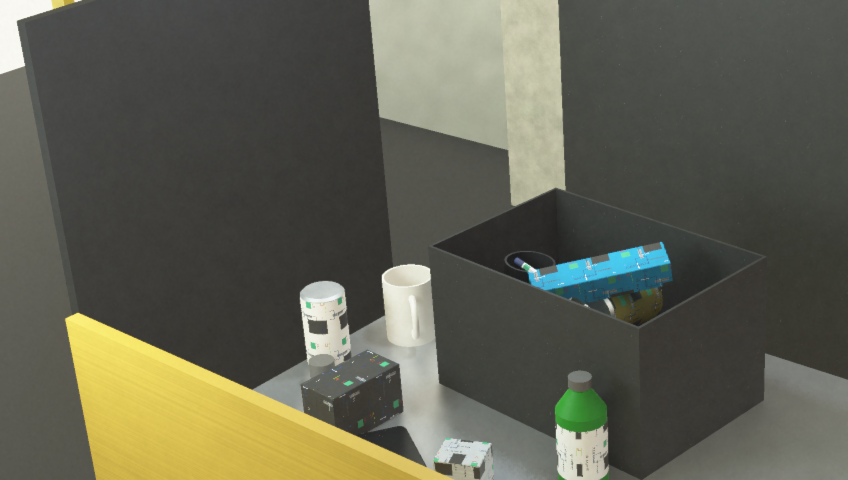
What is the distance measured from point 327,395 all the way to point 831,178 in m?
0.860

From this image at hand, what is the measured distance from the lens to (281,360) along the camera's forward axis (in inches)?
103.55

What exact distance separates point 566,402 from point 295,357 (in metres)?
0.814

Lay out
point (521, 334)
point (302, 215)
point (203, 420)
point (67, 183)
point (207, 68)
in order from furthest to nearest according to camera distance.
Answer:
point (302, 215) > point (207, 68) > point (67, 183) > point (521, 334) > point (203, 420)

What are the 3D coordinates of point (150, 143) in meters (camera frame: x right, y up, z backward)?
(-0.407, 0.143, -2.311)

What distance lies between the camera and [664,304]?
2.221 meters

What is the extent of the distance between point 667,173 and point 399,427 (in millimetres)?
733

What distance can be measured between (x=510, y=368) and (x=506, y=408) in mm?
69

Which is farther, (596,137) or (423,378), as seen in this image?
(596,137)

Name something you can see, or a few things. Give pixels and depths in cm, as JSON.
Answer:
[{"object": "box", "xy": [355, 393], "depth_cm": 210.7}]

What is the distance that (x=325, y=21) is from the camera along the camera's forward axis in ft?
8.265

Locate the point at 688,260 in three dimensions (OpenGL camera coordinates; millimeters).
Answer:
(367, -28, -2156)

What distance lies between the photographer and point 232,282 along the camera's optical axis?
2502 mm

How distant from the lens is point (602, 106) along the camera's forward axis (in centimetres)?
263.5

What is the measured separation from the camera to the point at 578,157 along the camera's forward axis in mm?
2714

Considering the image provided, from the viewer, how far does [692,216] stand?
2588mm

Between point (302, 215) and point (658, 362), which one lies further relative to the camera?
point (302, 215)

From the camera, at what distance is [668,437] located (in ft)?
6.585
